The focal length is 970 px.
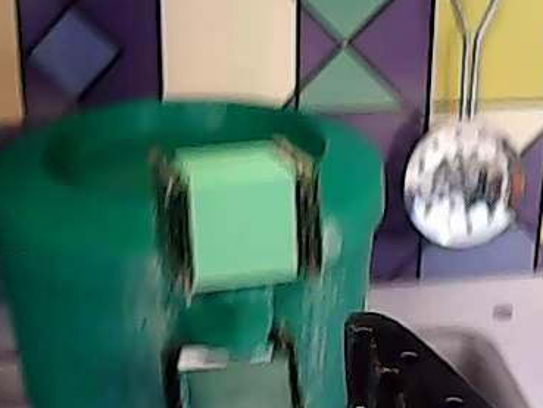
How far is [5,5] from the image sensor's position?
1.034 ft

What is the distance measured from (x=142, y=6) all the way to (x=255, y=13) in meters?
0.038

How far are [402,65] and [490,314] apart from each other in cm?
10.5

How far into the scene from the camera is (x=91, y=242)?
0.181 m

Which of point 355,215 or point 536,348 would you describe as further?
point 536,348

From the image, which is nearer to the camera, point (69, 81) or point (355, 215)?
point (355, 215)

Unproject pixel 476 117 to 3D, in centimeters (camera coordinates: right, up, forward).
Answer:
(7.5, 3.2, 35.1)

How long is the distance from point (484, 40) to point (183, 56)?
0.107 meters

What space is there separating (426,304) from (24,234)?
0.718 ft

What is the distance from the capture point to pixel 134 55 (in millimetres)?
326

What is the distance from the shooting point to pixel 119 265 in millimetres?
179

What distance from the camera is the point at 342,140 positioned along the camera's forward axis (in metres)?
0.232

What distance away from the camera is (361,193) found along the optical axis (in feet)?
0.681

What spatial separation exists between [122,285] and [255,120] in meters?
0.082

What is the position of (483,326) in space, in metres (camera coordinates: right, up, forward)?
(0.080, -0.046, 0.365)

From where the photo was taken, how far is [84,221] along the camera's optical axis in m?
0.188

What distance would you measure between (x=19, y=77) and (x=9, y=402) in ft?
0.364

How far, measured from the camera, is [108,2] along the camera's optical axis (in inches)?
12.50

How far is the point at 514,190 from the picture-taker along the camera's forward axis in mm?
350

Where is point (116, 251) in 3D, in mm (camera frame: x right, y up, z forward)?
(-29, -9, 178)

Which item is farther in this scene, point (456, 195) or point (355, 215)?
point (456, 195)
